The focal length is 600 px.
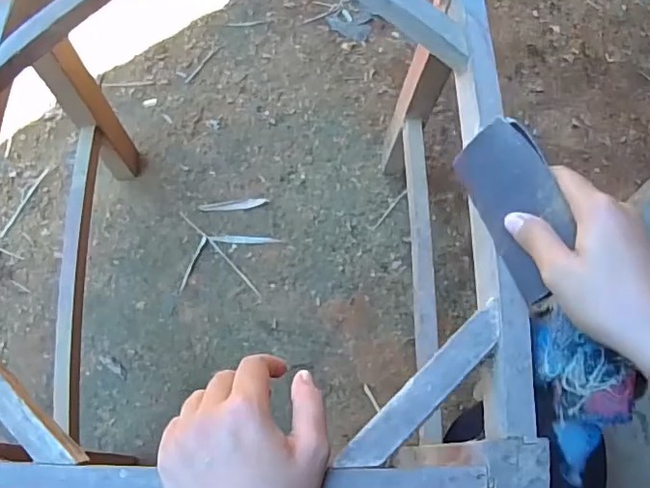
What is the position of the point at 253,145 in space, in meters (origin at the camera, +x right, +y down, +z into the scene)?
(-0.103, -0.145, 0.851)

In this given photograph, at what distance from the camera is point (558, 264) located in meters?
0.283

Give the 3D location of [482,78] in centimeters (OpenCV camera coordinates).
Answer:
(10.7, -11.9, 39.7)

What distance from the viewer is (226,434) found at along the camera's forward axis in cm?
27.6

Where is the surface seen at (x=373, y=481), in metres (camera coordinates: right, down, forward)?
(0.026, 0.128, 0.302)

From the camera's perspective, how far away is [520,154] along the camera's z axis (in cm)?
32.3

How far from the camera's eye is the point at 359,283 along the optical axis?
0.785 metres

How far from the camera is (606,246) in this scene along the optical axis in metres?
0.272

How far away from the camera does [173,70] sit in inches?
35.23

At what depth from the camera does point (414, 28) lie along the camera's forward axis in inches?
16.78

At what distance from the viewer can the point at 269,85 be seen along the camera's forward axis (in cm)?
89.5

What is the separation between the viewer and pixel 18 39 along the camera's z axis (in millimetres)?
392
